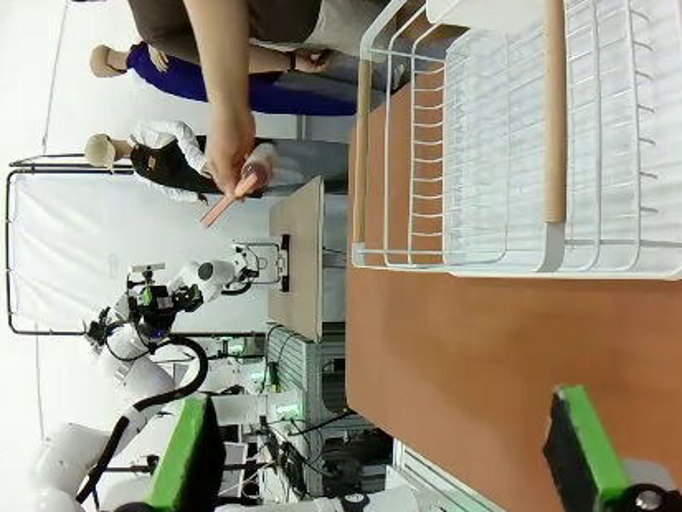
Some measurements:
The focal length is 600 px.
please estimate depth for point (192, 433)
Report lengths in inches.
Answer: approximately 5.0 inches
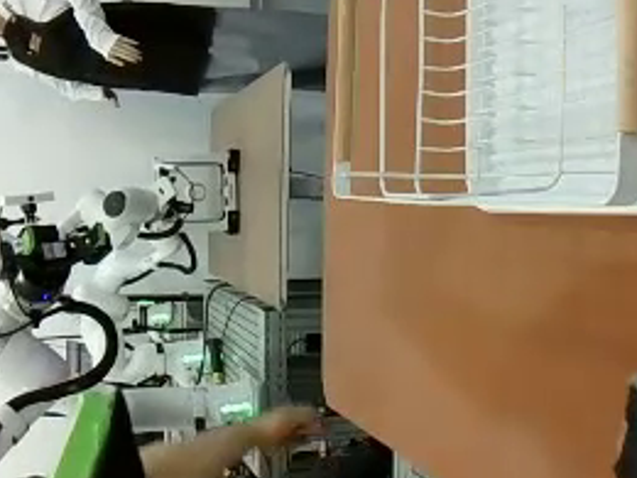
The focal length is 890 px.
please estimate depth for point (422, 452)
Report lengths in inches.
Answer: approximately 36.1 inches
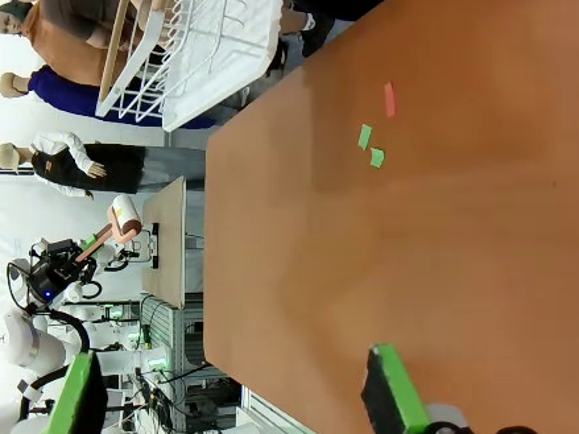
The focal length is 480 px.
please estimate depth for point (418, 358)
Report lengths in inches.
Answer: approximately 19.8 inches
